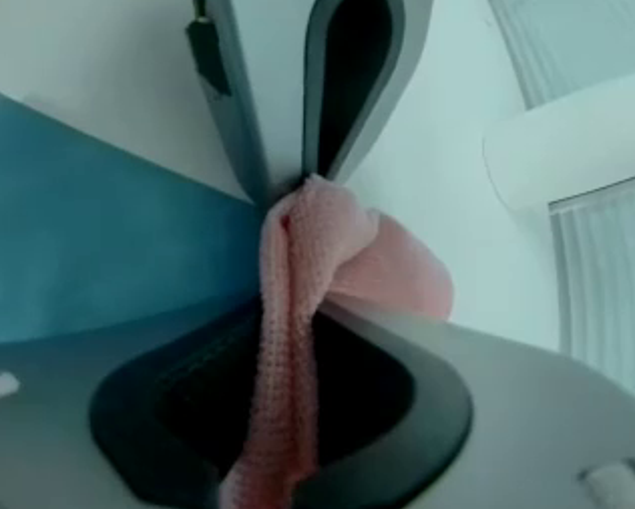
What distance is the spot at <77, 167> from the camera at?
7.9 centimeters
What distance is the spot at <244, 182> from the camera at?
10.6 centimeters
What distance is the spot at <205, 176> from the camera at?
11.4 centimeters
